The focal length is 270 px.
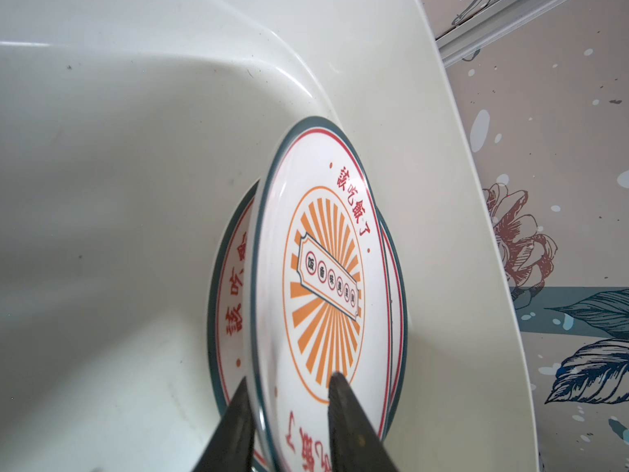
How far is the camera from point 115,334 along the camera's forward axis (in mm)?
101

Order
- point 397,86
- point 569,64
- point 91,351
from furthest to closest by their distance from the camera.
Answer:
1. point 569,64
2. point 397,86
3. point 91,351

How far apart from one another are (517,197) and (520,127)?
10.9cm

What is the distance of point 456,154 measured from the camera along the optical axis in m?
0.199

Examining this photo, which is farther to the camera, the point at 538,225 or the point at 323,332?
the point at 538,225

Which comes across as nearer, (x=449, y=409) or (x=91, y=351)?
(x=91, y=351)

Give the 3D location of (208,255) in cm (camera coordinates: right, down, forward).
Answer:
(-5.4, 0.9, 13.6)

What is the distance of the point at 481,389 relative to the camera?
22.2 cm

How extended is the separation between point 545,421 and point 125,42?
82.5 cm

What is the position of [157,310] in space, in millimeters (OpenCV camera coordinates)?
(-67, 29, 113)

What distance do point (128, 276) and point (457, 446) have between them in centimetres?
23.6

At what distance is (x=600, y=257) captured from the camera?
1.527 feet

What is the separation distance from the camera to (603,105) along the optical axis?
0.416 m

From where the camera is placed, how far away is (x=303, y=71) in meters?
0.192

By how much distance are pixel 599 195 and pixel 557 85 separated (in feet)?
0.543

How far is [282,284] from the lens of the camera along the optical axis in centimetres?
10.7

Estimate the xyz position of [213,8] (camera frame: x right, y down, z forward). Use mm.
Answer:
(-46, -96, 119)

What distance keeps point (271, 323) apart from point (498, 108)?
55.8 centimetres

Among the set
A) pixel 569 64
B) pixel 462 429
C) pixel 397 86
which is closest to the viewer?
pixel 397 86

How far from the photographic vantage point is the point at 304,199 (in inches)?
5.15

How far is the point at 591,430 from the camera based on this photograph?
1.790 ft

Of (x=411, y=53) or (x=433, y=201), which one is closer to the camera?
(x=411, y=53)

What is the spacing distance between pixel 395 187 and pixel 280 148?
13.5 centimetres
